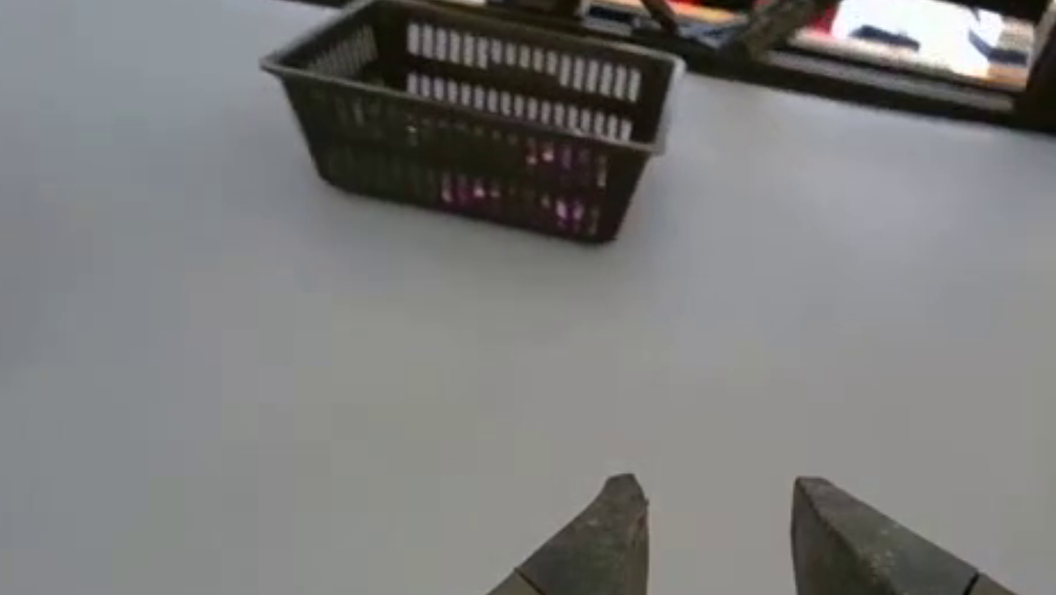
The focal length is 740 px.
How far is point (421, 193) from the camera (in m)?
0.305
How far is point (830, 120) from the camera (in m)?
0.469
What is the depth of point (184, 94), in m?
0.351
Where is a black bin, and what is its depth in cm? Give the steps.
Location: (478, 115)
Edge pixels: (267, 70), (655, 154)
Size in pixels = sqrt((655 - 267)**2 + (154 - 70)**2) = 397 px
Physical size ~ 14.6 cm
Depth = focal length * physical size / size in pixels = 740 * 14.6 / 397 = 27.2 cm
